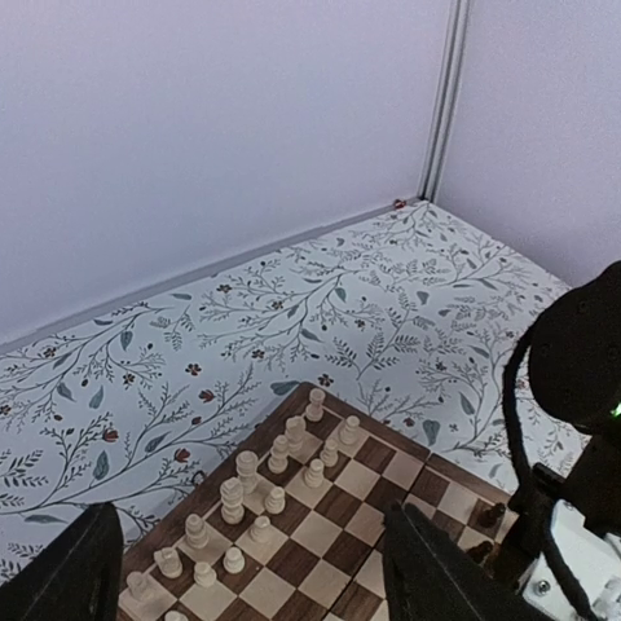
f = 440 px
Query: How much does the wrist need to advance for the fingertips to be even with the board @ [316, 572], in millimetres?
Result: 108 millimetres
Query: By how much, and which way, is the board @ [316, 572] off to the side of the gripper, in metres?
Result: 0.047 metres to the right
